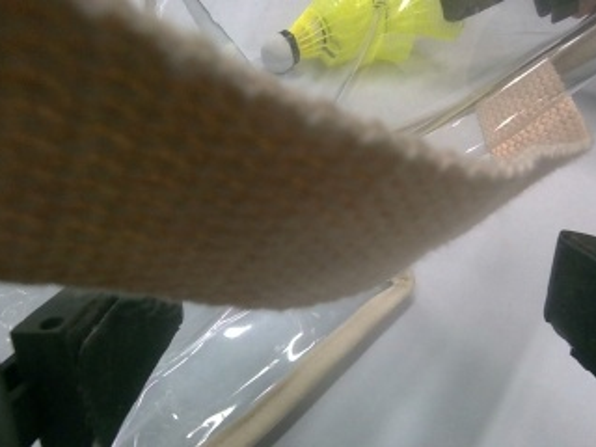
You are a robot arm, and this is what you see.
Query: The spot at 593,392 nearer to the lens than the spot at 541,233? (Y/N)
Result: Y
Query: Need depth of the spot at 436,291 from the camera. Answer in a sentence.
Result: Relative to the camera, the spot at 436,291 sits at a depth of 18.3 cm.
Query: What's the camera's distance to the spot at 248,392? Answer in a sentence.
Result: Relative to the camera, the spot at 248,392 sits at a depth of 14.4 cm.
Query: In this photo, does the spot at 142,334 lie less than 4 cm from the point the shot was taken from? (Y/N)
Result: N
